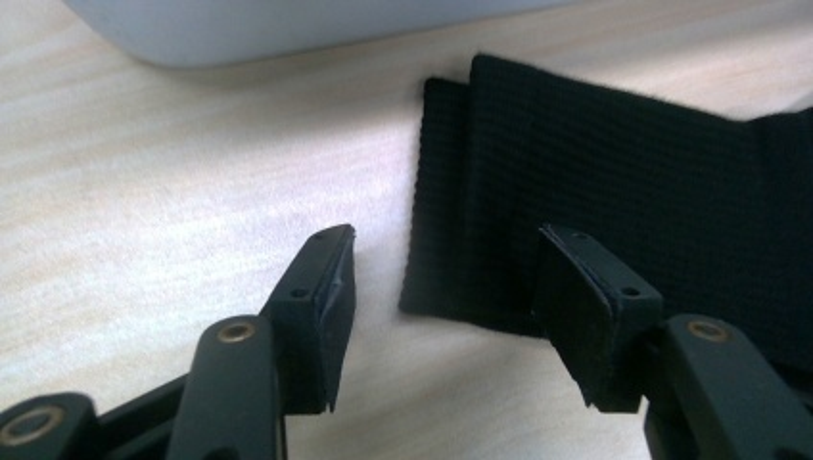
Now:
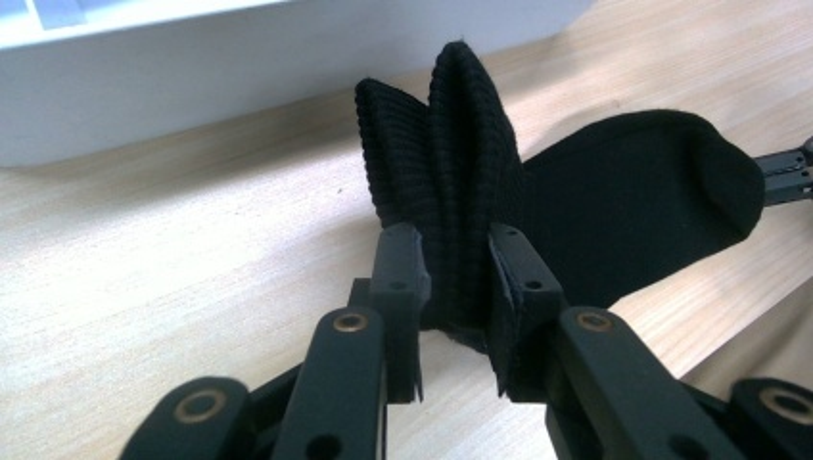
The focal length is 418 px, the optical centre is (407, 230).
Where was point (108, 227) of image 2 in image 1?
[271, 154]
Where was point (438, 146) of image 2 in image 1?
moved
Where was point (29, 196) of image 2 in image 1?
[186, 107]
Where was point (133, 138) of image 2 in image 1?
[313, 41]
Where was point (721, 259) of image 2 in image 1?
out of view
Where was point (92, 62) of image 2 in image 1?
out of view
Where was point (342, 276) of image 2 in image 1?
hidden
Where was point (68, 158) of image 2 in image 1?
[234, 61]
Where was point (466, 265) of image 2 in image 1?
moved
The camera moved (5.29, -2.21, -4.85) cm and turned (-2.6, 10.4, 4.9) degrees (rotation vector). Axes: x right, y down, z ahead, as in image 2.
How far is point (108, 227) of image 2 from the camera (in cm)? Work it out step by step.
Match in image 1: (271, 154)
Lens distortion: small
Without the rotation = (271, 154) rotated by (2.6, -10.4, -4.9) degrees = (171, 144)
Parallax in y = 144 − 227 = -83 px
Pixels from centre = 144 − 230 = -86 px
Depth = (focal length × move down − pixels from centre × move ahead) ÷ parallax = (418 × (-2.21) − (-86) × (-4.85)) ÷ (-83) = (-923.78 − 417.1) ÷ (-83) = -1340.88 ÷ (-83) = 16.2 cm
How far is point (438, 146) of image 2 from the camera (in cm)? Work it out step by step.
Match in image 1: it moved, so can't triangulate
Depth by eye ≈ 11.4 cm
